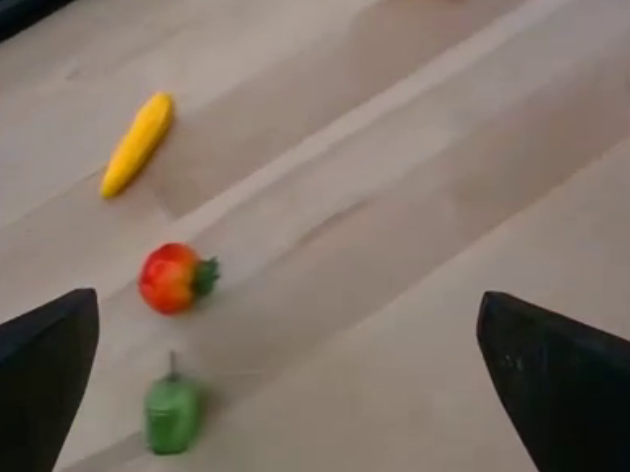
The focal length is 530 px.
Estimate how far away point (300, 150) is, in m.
0.284
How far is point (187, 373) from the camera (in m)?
0.260
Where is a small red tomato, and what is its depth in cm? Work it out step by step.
Pixel: (177, 278)
Endpoints: (160, 312), (192, 248)
Apparent span = √((192 - 160)² + (312 - 248)²) = 72 px
Physical span ≈ 3.3 cm
Distance from the camera = focal length · physical span / apparent span = 530 · 3.3 / 72 = 24.3 cm
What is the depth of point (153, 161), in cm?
28.4
